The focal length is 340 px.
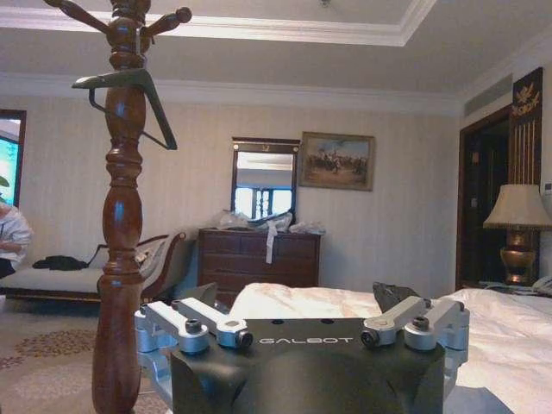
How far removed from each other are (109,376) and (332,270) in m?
3.223

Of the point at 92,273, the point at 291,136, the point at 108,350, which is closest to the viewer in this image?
the point at 108,350

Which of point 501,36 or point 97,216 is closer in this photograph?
point 501,36

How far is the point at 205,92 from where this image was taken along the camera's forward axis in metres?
3.833

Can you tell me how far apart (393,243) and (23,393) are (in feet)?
11.011

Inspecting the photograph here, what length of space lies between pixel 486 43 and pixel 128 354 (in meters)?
3.353

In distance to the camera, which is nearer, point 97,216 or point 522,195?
point 522,195

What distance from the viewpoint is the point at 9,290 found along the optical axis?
117.54 inches

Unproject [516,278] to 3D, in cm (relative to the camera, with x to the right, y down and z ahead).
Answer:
(171.8, 48.1, 242.9)

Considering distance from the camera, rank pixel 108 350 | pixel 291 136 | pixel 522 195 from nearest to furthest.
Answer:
pixel 108 350 < pixel 522 195 < pixel 291 136

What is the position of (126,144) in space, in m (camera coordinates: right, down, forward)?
(-0.321, -0.142, 0.718)

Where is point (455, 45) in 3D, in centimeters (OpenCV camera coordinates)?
(149.2, -139.3, 282.5)

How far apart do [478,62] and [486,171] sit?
3.732ft

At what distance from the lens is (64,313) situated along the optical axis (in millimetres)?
3240

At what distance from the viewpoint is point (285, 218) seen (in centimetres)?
337.5

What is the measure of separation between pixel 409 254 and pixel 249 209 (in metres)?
1.840

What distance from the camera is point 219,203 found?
12.423 ft

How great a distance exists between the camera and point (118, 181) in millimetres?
712

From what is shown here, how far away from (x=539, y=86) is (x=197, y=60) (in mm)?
2940

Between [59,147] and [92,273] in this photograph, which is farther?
[59,147]

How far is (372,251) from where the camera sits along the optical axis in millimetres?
3769

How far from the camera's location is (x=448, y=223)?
3.788 m

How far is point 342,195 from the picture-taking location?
3.796 meters
